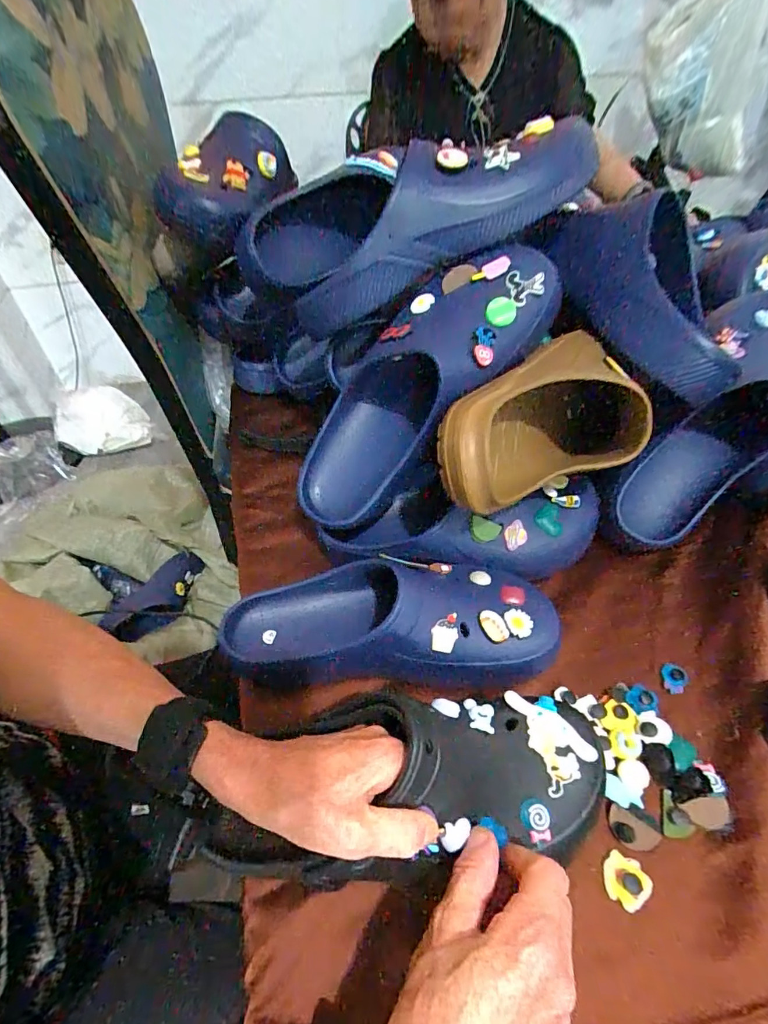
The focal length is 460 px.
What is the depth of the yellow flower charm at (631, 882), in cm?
30.2
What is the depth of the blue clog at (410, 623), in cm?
38.5
